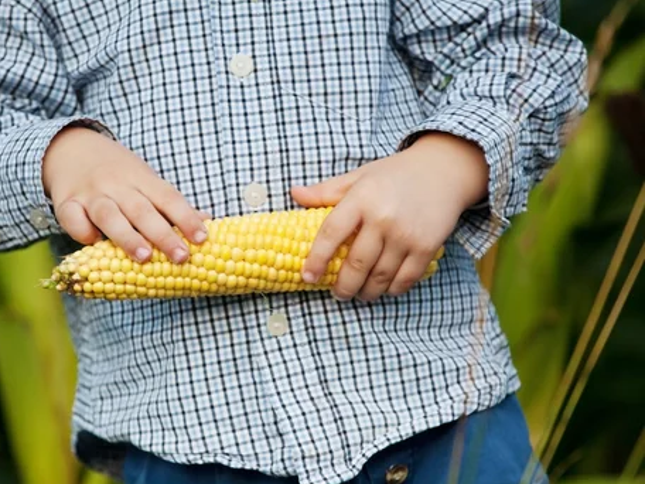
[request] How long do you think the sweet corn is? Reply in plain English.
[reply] It's about 7.3 inches long.
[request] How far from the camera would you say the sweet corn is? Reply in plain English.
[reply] Looks like 33.4 inches.
